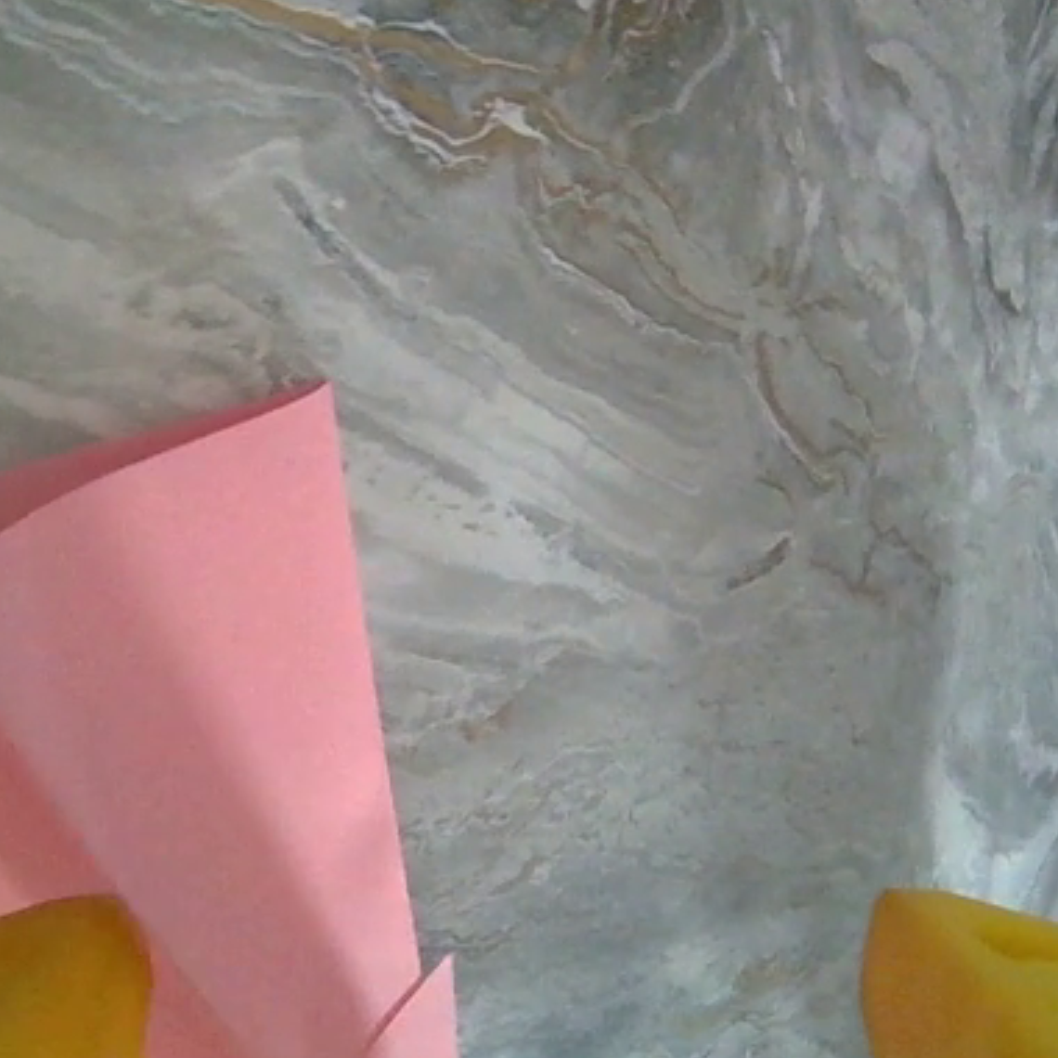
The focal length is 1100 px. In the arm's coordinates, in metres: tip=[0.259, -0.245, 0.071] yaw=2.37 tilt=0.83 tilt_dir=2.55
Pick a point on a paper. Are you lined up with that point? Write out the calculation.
Paper: pixel (68, 675)
Spot straight below the gripper: (188, 761)
Offset right in the picture ≈ -0.013 m
Offset up in the picture ≈ 0.016 m
Picture right, in the arm's axes = (cos(yaw), sin(yaw)) = (cos(2.37), sin(2.37)) = (-0.717, 0.697)
Picture up, in the arm's axes = (-sin(yaw), cos(yaw)) = (-0.697, -0.717)
Move = offset right × picture right + offset up × picture up = -0.013 × (-0.717, 0.697) + 0.016 × (-0.697, -0.717) = (-0.002, -0.021) m
Target = tip + move = (0.259, -0.245) + (-0.002, -0.021) = (0.257, -0.266) m
Distance to move = √((-0.002)² + (-0.021)²) = 0.021 m
Lined up (within 0.02 m)? 0.021 ≥ 0.02, so no
